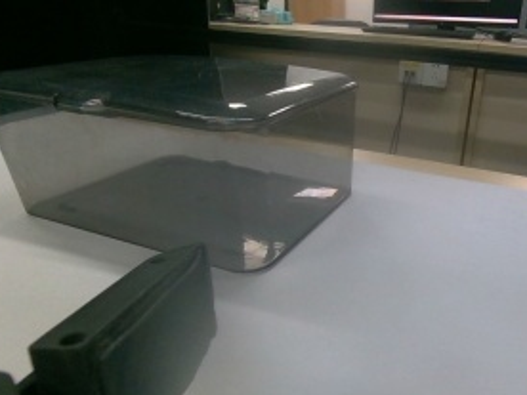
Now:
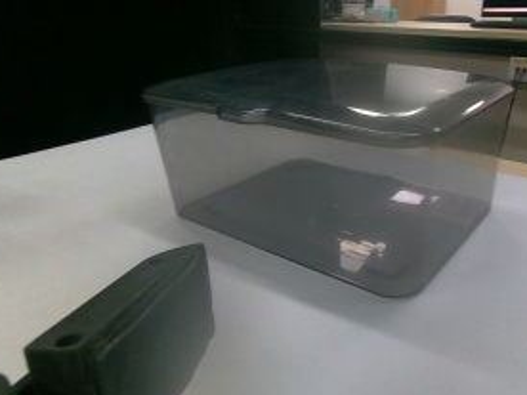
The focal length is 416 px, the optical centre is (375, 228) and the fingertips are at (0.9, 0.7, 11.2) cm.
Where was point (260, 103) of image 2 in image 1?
[100, 93]
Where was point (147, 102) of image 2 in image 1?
out of view
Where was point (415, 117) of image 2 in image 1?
[249, 105]
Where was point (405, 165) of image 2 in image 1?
[239, 148]
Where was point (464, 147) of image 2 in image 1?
[306, 134]
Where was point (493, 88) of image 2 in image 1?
[337, 82]
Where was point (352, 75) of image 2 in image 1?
[206, 69]
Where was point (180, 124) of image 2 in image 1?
[21, 118]
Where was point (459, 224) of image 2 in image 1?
[312, 205]
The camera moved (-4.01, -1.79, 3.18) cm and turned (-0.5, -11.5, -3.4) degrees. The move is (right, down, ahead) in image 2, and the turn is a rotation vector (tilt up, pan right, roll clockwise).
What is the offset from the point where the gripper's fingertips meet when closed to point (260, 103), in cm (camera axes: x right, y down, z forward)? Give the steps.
Same point in image 1: (100, 93)
Lens distortion: small
Without the rotation = (100, 93) rotated by (0.5, 11.5, 3.4) degrees = (214, 90)
Disparity in x = 214 - 260 = -46 px
Pixels from centre = 214 - 375 = -161 px
Depth = (focal length * move right - pixels from centre * move ahead) / disparity = (416 * (-4.01) - (-161) * 3.18) / (-46) = (-1668.16 - (-511.98)) / (-46) = -1156.18 / (-46) = 25.1 cm
Right of the camera = (x - centre x) * depth / focal length = (260 - 375) * 25.1 / 416 = -6.9 cm
Down from the camera = (y - centre y) * depth / focal length = (103 - 228) * 25.1 / 416 = -7.5 cm
Offset = (right, down, depth) - fingertips = (-6.9, -7.5, 25.1) - (0.9, 0.7, 11.2) = (-7.8, -8.2, 13.9) cm
Between the fingers? no
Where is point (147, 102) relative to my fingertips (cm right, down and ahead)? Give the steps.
Same point in image 1: out of view, so can't triangulate
Depth: about 29.1 cm
Right of the camera = (x - centre x) * depth / focal length = (147 - 375) * 29.1 / 416 = -15.9 cm
Down from the camera = (y - centre y) * depth / focal length = (102 - 228) * 29.1 / 416 = -8.8 cm
Offset = (right, down, depth) - fingertips = (-15.9, -8.8, 29.1) - (0.9, 0.7, 11.2) = (-16.8, -9.5, 17.9) cm
Between the fingers? no
